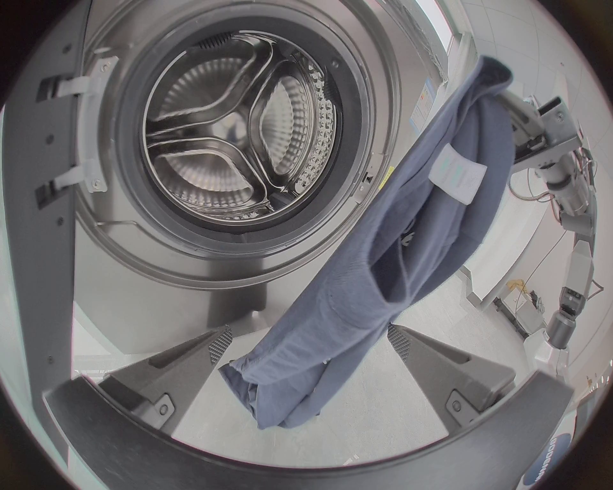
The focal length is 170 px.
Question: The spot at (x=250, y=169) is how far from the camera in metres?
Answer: Roughly 0.433 m from the viewpoint.

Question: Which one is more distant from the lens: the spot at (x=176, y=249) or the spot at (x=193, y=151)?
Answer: the spot at (x=193, y=151)

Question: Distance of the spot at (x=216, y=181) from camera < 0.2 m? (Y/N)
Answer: N.

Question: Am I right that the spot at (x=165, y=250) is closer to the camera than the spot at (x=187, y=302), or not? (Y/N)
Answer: Y.

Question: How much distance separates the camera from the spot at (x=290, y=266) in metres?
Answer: The spot at (x=290, y=266) sits about 0.313 m away.

